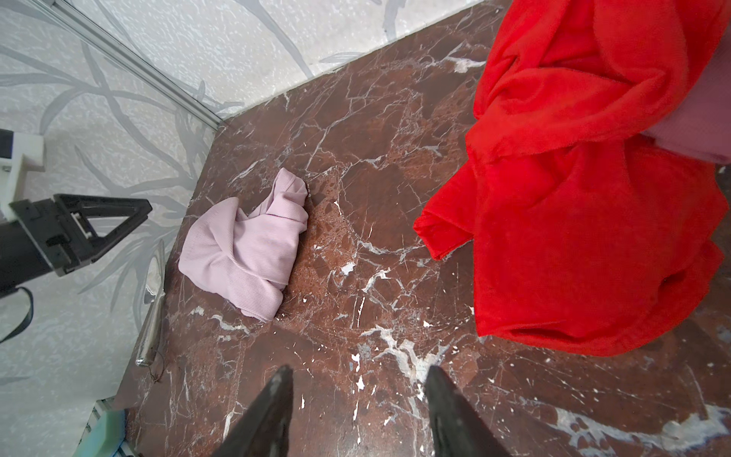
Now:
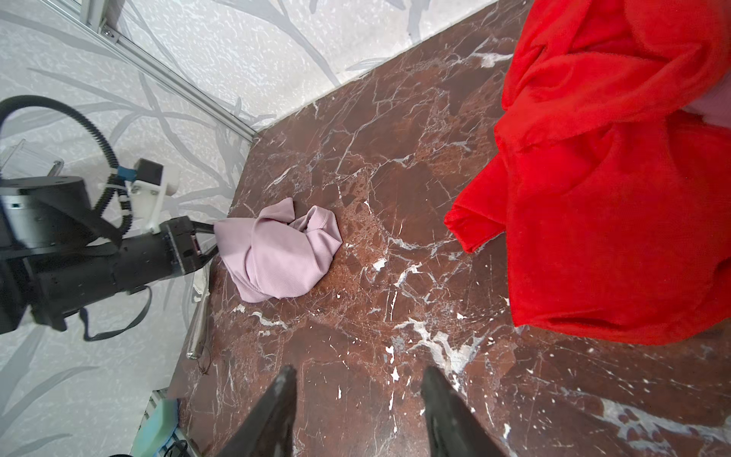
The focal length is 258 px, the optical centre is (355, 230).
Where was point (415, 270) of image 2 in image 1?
[383, 275]
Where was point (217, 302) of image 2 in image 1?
[173, 303]
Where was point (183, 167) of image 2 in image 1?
[136, 153]
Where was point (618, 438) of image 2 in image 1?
[569, 446]
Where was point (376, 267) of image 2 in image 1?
[344, 271]
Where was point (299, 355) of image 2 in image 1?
[261, 362]
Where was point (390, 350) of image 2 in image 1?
[355, 357]
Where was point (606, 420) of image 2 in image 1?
[559, 428]
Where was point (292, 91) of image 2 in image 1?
[262, 79]
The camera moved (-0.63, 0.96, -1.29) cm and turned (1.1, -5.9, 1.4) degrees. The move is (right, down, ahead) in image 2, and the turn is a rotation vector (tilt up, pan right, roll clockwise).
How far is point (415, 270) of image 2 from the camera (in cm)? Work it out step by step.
In image 1: (383, 275)
Lens distortion: small
Corrected for the turn = (383, 275) rotated by (-1.1, 5.9, -1.4) degrees = (412, 280)
Parallax in y = 280 - 270 = 10 px
Pixels from centre = 280 - 230 = 50 px
Depth = (focal length * move down - pixels from centre * move ahead) / parallax = (258 * 0.96 - 50 * (-1.29)) / 10 = (247.68 - (-64.5)) / 10 = 312.18 / 10 = 31.2 cm
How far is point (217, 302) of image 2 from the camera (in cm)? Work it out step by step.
In image 1: (173, 303)
Lens distortion: small
Corrected for the turn = (173, 303) rotated by (-1.1, 5.9, -1.4) degrees = (211, 307)
Parallax in x = 211 - 217 = -6 px, too small to triangulate
Estimated depth ~ 59.7 cm
